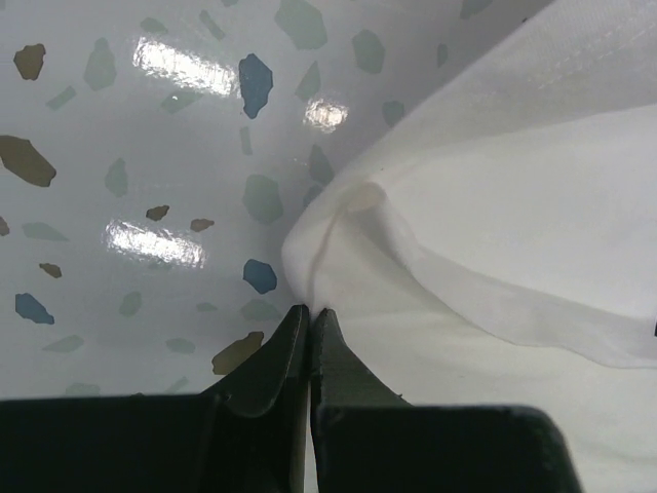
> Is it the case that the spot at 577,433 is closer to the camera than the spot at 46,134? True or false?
False
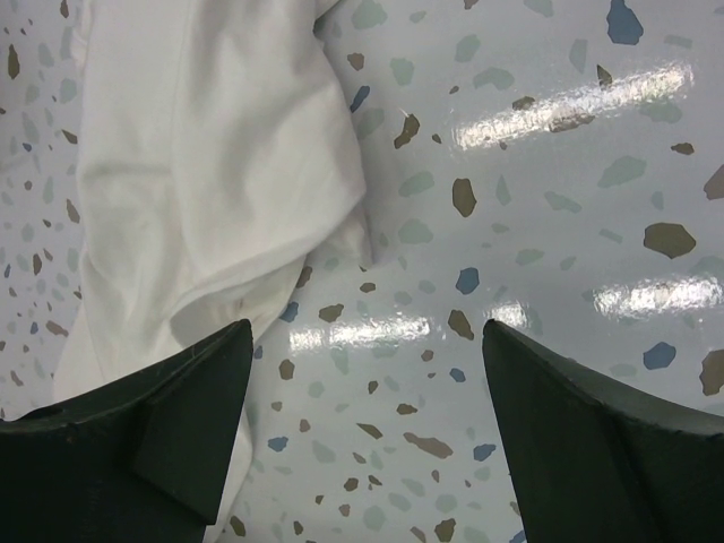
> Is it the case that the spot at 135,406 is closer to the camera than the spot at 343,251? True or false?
True
